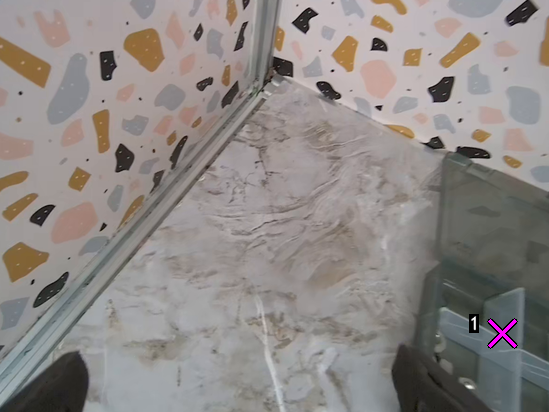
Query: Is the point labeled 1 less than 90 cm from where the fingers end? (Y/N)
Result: Y
